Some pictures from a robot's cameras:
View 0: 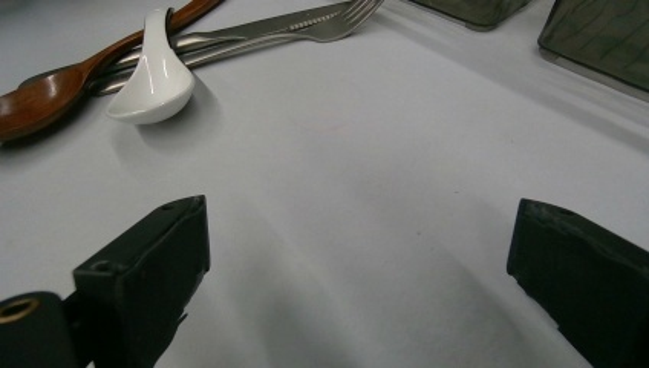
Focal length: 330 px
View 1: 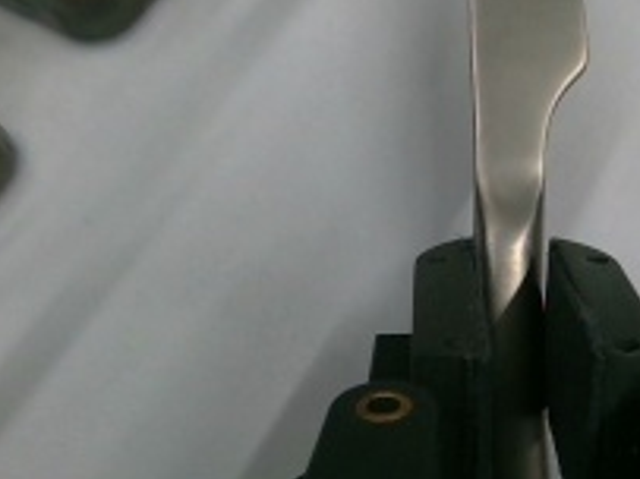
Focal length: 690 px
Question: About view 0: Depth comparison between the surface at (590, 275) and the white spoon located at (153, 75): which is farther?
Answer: I'd go with the white spoon located at (153, 75).

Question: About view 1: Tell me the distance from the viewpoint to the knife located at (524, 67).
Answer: Its depth is about 0.10 meters.

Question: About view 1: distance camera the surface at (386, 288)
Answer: Roughly 0.13 meters.

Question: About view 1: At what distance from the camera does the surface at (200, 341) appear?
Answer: The depth is 0.13 meters.

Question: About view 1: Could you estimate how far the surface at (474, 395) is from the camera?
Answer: 0.07 meters.

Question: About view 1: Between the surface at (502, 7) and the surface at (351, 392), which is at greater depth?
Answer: The surface at (502, 7) is the farther one.

